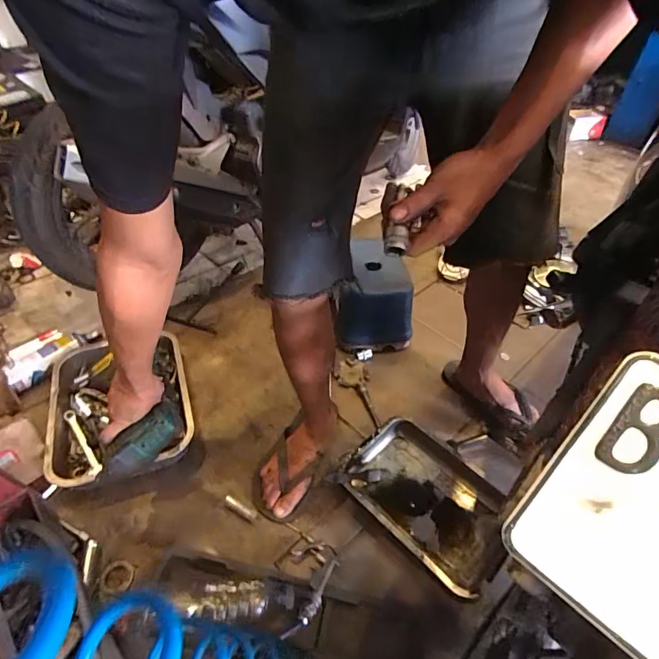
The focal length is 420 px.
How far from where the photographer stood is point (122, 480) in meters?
0.847

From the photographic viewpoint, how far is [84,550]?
72.9 cm

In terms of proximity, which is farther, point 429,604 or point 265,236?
point 429,604

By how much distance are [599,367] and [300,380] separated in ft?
1.436

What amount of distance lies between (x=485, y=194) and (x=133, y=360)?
457mm

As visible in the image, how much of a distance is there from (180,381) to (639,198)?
0.858 metres

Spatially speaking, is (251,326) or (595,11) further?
(251,326)

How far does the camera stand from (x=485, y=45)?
48.3 centimetres

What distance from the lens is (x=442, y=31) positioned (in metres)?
0.461

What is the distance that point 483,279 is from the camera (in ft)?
2.604

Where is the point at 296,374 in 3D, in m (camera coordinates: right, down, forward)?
(-0.056, 0.075, 0.703)

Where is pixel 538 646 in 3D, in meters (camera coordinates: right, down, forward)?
(0.283, 0.429, 0.570)

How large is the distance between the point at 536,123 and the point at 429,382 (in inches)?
30.42

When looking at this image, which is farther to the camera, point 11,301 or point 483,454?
point 11,301

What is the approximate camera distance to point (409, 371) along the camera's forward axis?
1.114 m

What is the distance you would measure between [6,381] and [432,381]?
0.975 meters

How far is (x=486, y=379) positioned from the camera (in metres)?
0.971

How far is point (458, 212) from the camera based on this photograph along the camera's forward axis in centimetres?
39.0

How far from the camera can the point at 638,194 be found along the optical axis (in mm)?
434

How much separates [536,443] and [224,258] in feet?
4.063

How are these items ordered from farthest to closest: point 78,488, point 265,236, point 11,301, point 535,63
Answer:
point 11,301, point 78,488, point 265,236, point 535,63

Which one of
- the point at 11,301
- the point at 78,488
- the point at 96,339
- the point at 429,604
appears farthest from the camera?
the point at 11,301

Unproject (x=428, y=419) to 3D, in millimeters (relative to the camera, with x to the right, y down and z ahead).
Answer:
(236, 214, 1003)
